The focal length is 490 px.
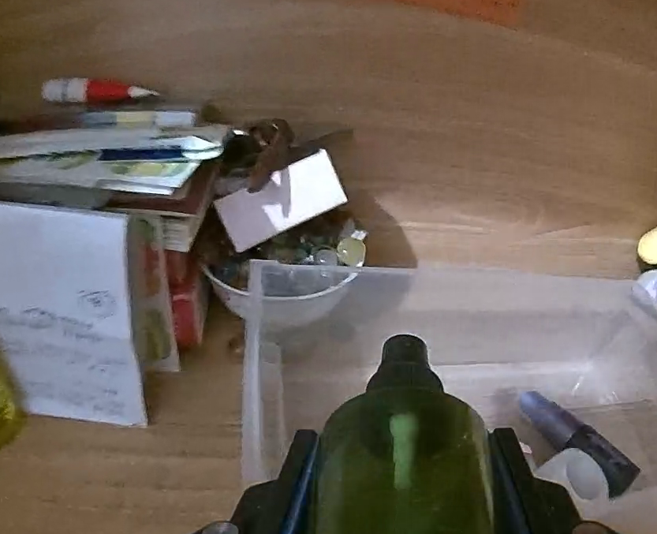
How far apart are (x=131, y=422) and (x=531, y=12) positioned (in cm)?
37.2

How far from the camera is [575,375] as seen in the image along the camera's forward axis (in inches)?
12.38

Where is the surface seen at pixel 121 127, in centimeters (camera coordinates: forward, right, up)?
(24.4, -11.6, 7.8)

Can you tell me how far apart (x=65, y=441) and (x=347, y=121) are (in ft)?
0.91

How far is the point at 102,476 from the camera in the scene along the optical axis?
0.739 ft

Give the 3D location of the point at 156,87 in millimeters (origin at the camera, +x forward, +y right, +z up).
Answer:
(303, -120, 124)

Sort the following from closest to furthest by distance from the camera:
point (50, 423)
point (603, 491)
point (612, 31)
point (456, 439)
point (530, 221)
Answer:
point (456, 439)
point (603, 491)
point (50, 423)
point (612, 31)
point (530, 221)

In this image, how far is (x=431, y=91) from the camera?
1.063ft

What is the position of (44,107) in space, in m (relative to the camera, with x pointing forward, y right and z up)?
(0.287, -0.203, 0.115)

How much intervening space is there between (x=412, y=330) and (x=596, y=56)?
254 mm

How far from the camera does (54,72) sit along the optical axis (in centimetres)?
28.3

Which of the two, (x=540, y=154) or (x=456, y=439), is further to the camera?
(x=540, y=154)

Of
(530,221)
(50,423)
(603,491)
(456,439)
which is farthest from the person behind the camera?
(530,221)

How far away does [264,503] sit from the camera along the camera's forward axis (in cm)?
8.4

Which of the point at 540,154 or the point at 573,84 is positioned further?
the point at 540,154

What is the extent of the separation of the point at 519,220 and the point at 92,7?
1.218 feet

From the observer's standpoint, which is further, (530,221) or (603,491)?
(530,221)

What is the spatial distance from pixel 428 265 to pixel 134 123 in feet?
0.85

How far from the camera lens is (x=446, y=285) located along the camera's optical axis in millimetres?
275

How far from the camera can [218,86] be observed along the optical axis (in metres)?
0.31

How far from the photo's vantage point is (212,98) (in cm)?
31.3

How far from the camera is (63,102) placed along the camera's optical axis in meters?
0.28

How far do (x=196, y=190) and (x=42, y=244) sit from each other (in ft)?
0.30
